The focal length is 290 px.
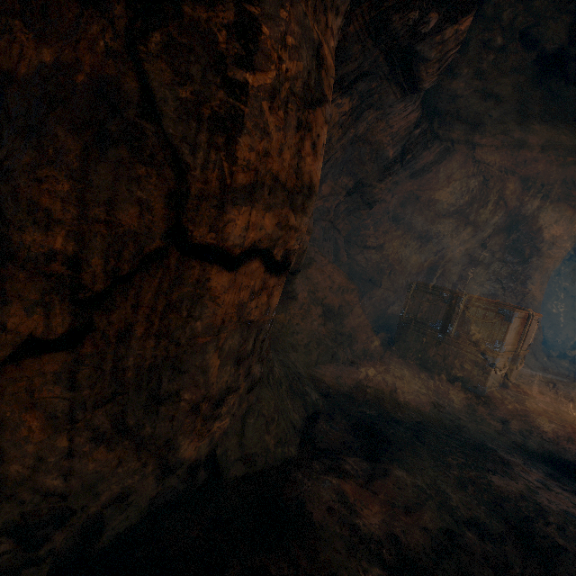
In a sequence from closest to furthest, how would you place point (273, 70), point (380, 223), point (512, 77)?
point (273, 70) → point (512, 77) → point (380, 223)

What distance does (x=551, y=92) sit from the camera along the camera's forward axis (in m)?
4.30

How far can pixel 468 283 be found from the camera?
10.1 m

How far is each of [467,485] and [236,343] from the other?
104 inches

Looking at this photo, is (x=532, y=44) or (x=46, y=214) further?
(x=532, y=44)

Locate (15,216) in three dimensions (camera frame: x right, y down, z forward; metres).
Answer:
(-1.27, -0.34, 1.35)

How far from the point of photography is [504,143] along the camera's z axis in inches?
255

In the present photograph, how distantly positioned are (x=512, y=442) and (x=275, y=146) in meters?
4.77

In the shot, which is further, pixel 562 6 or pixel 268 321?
pixel 562 6

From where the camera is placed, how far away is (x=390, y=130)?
5.66 metres

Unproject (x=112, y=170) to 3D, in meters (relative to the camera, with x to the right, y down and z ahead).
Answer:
(-0.78, -0.52, 1.27)

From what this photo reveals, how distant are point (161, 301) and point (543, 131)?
23.5ft

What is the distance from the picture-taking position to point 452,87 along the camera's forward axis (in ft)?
16.3

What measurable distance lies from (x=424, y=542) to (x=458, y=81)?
6.20 meters

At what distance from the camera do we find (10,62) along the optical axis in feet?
4.44

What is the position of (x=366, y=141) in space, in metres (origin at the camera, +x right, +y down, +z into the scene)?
(1.62, -3.00, 5.91)

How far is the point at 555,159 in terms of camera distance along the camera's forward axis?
256 inches

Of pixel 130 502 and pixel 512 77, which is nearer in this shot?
pixel 130 502

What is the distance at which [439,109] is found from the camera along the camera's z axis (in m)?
5.64

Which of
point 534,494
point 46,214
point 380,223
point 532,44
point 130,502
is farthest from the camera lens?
point 380,223

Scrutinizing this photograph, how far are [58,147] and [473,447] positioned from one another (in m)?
4.66

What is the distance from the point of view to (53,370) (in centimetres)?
132

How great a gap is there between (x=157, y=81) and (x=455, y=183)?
9.07 metres
